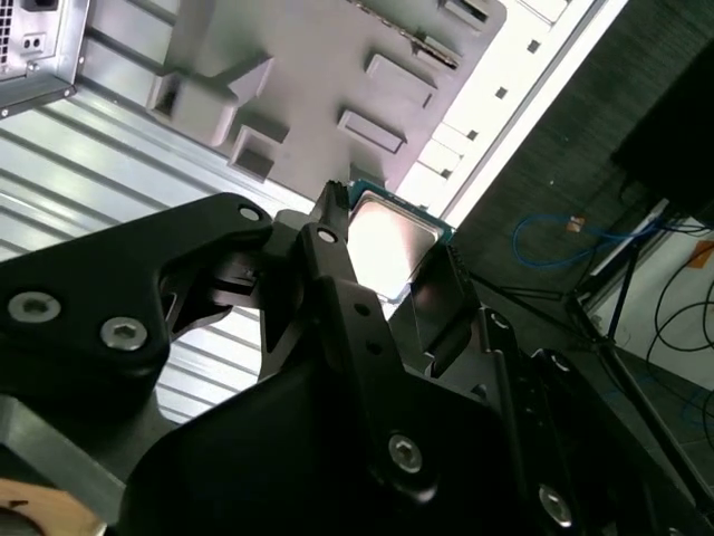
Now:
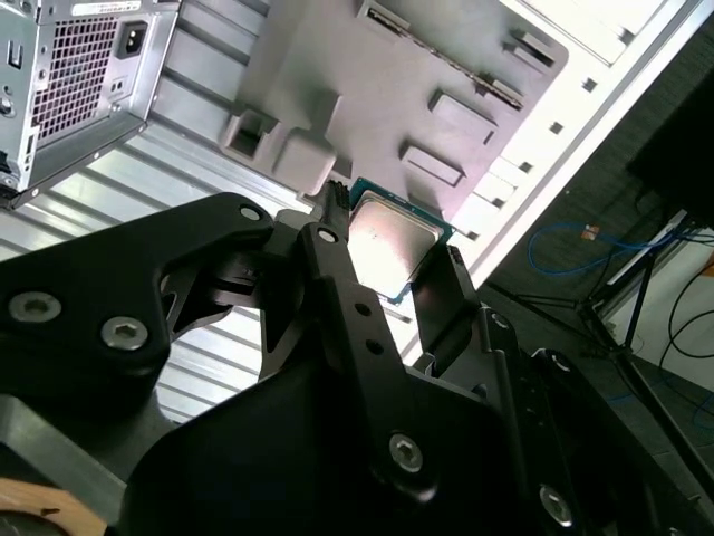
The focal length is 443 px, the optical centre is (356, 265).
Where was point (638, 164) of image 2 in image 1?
[622, 154]
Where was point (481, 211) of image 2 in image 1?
[428, 182]
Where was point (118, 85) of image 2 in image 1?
[34, 42]
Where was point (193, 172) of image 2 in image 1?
[127, 140]
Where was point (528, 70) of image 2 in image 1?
[465, 29]
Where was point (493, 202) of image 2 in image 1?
[441, 173]
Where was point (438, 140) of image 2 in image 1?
[377, 104]
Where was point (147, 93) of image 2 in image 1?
[73, 55]
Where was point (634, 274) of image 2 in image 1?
[619, 265]
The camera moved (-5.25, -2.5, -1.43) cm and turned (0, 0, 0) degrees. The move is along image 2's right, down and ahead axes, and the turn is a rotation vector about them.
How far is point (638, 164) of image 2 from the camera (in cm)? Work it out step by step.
Same point in image 1: (622, 154)
Lens distortion: small
With the camera's turn undone = (622, 154) rotated by (0, 0, 0) degrees = (622, 154)
Parallax in x = 622 - 638 = -16 px
Pixels from centre = 622 - 356 = 266 px
Depth = (focal length × move right - pixels from centre × move ahead) / parallax = (443 × (-5.25) - 266 × (-1.43)) / (-16) = (-2325.75 - (-380.38)) / (-16) = -1945.37 / (-16) = 121.6 cm
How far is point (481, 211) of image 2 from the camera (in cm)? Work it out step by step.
Same point in image 1: (428, 182)
Lens distortion: small
With the camera's turn undone = (428, 182) rotated by (0, 0, 0) degrees = (428, 182)
Parallax in x = 428 - 481 = -53 px
Pixels from centre = 428 - 356 = 72 px
Depth = (focal length × move right - pixels from centre × move ahead) / parallax = (443 × (-5.25) - 72 × (-1.43)) / (-53) = (-2325.75 - (-102.96)) / (-53) = -2222.79 / (-53) = 41.9 cm
